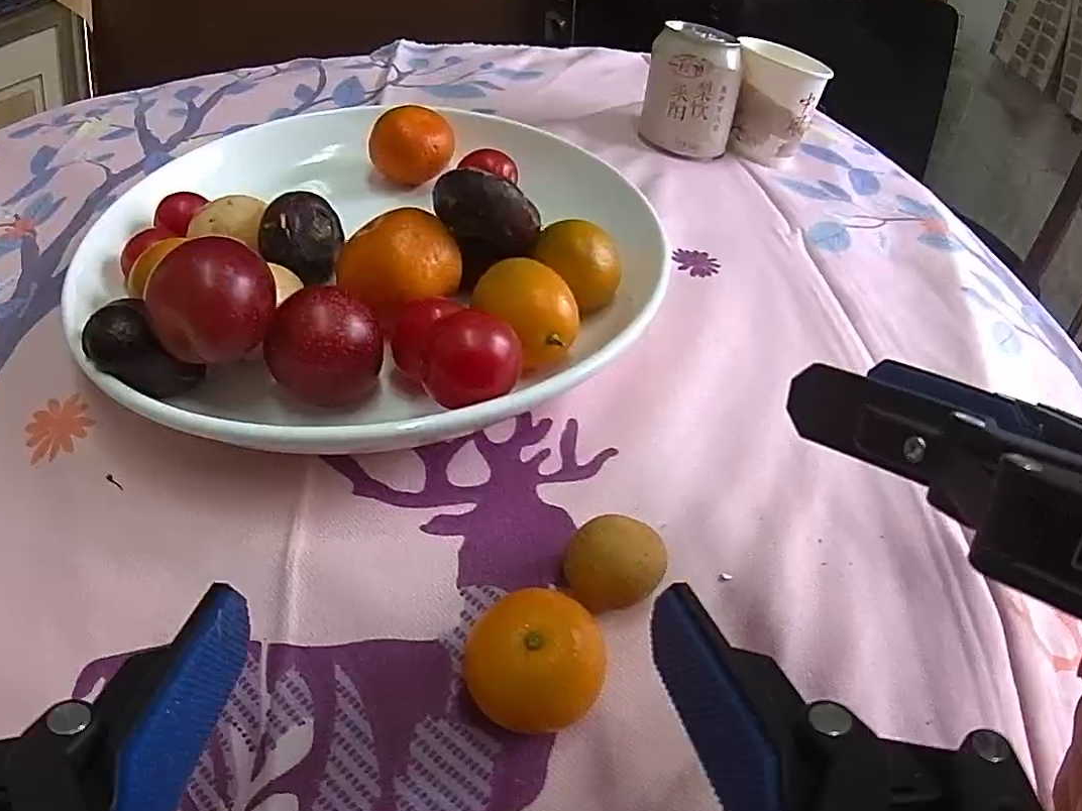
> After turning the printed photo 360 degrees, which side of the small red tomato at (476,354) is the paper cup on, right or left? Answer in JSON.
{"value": "right"}
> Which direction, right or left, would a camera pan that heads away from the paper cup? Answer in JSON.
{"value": "left"}
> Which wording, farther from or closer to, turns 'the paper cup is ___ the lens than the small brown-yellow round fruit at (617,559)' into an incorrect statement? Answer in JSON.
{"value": "closer to"}
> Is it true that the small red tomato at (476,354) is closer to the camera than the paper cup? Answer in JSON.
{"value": "yes"}
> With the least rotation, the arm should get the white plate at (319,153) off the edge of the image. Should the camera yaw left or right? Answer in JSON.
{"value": "right"}
